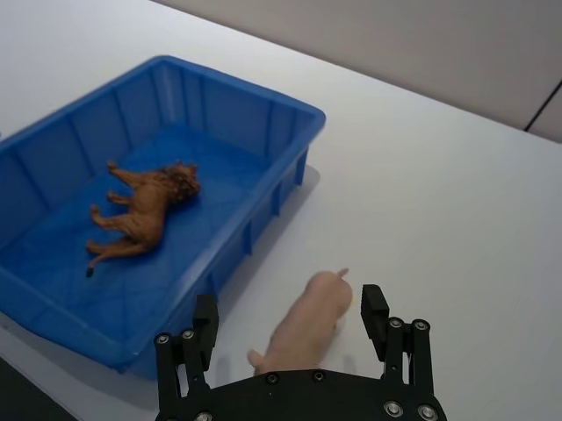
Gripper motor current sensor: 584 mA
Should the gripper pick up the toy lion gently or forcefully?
Gently
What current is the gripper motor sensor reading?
The gripper motor current sensor reads 584 mA.
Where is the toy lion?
In the blue tray
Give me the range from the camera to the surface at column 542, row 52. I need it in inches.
Approximately 15.1 inches
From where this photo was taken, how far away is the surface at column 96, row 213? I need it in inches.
Approximately 10.0 inches
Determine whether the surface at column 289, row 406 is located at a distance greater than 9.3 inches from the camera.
No
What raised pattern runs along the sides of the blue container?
Vertical ribs
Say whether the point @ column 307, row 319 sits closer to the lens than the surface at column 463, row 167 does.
Yes
